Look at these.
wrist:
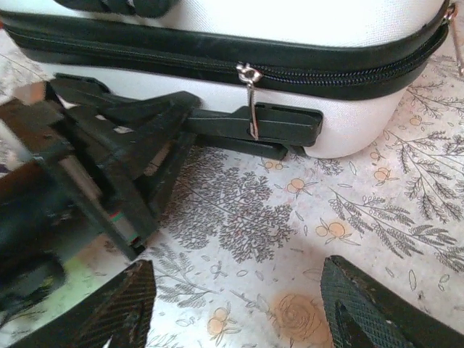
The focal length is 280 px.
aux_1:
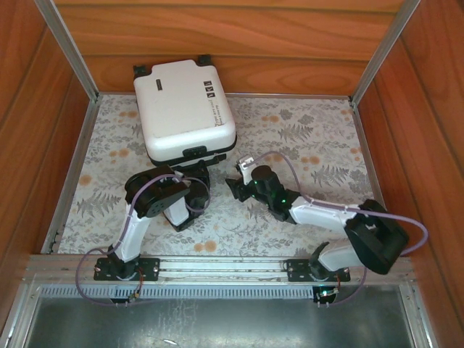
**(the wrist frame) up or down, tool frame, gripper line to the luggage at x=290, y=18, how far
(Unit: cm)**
Up 8 centimeters

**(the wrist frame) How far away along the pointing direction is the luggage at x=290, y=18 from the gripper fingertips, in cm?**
7 centimeters

